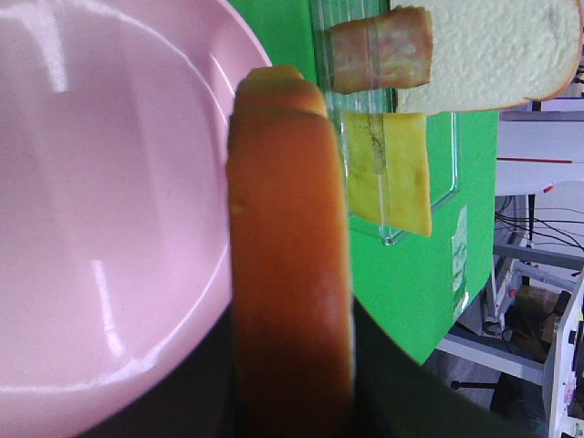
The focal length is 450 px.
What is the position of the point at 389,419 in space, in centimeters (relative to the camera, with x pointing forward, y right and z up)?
(6.2, 1.4, -3.0)

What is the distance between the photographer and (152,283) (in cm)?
22.7

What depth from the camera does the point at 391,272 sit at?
440 mm

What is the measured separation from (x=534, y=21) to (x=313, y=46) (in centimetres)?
15.6

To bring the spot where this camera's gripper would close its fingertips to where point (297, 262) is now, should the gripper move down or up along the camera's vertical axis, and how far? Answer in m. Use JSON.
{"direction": "up", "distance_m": 0.022}

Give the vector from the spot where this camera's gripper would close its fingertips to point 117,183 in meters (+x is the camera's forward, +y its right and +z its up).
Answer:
(0.086, -0.079, 0.039)

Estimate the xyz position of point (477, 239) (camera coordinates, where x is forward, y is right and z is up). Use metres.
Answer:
(0.623, 0.258, -0.056)

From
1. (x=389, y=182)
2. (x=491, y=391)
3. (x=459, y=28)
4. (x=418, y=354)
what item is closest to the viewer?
(x=389, y=182)

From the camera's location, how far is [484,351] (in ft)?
5.93

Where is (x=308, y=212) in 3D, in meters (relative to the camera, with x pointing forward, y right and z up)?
(0.066, 0.003, -0.002)

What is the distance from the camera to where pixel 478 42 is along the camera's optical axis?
0.34 metres

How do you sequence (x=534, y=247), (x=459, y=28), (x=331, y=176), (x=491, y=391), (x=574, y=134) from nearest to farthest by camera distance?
1. (x=331, y=176)
2. (x=459, y=28)
3. (x=574, y=134)
4. (x=491, y=391)
5. (x=534, y=247)

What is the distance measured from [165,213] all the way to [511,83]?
26.9cm

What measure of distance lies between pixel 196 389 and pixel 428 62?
0.753ft

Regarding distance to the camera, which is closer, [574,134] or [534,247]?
[574,134]

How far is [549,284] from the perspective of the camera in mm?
2817

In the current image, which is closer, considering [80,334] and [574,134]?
[80,334]

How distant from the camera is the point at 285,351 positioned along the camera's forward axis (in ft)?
0.22

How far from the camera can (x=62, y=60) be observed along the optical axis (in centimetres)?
18.2

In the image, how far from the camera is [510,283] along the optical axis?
2.85 metres

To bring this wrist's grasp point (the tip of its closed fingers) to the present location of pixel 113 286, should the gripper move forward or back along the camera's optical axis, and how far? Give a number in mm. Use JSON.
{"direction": "forward", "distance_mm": 90}

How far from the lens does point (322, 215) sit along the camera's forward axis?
0.218 feet

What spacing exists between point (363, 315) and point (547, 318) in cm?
279.4

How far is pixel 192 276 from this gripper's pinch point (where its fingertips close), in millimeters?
136

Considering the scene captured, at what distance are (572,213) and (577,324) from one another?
1.51m

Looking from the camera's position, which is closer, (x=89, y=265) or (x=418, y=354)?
(x=89, y=265)
